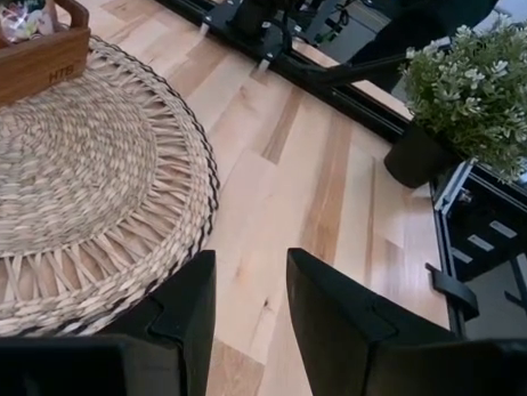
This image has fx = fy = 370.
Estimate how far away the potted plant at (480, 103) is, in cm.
41.8
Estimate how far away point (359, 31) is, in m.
3.223
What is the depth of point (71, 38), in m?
0.332
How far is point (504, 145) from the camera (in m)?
0.401
